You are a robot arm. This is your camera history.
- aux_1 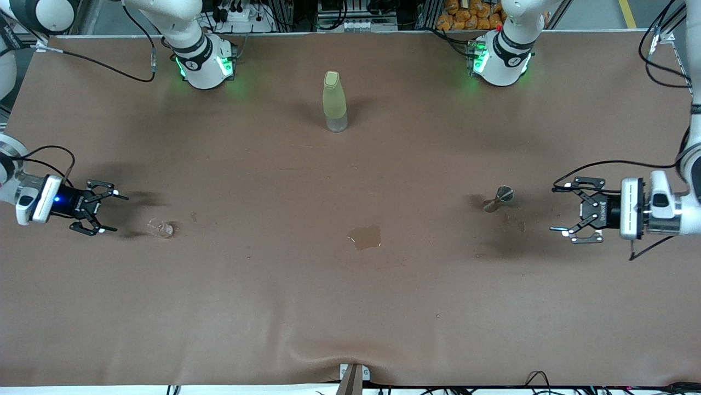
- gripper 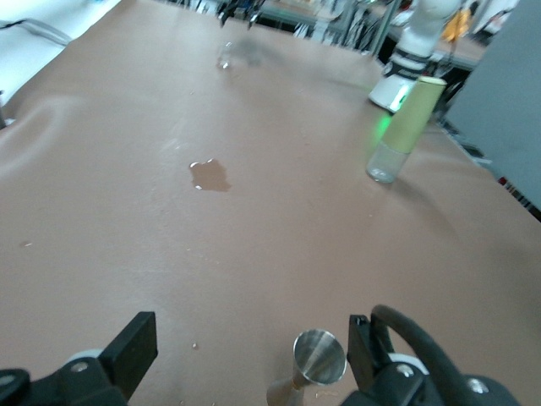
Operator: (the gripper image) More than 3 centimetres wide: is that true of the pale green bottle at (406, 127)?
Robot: yes
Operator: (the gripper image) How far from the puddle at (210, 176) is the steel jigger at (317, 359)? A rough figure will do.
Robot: The distance is about 41 centimetres.
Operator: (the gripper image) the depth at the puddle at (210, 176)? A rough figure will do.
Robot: I'd say 62 centimetres.
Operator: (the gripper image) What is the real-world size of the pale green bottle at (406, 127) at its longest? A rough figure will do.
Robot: About 24 centimetres, I think.
